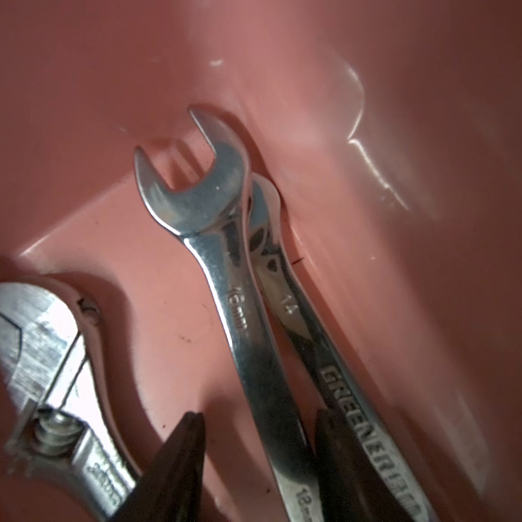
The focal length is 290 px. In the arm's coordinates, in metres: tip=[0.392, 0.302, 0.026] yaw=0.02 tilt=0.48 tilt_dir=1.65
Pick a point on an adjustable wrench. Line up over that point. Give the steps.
Adjustable wrench: pixel (48, 352)
Where the gripper would land: (263, 426)
Gap right in the picture: about -0.067 m
Gap up in the picture: about 0.023 m
Picture right, in the arm's axes = (cos(yaw), sin(yaw)) = (cos(0.02), sin(0.02)) = (1.000, 0.020)
Picture up, in the arm's axes = (-sin(yaw), cos(yaw)) = (-0.020, 1.000)
Move = gap right * picture right + gap up * picture up = -0.067 * (1.000, 0.020) + 0.023 * (-0.020, 1.000) = (-0.067, 0.022) m
New position = tip + move = (0.392, 0.302) + (-0.067, 0.022) = (0.325, 0.324) m
Distance to move = sqrt((-0.067)^2 + 0.022^2) = 0.071 m
Lined up to begin with (within 0.02 m)? 0.071 >= 0.02, so no
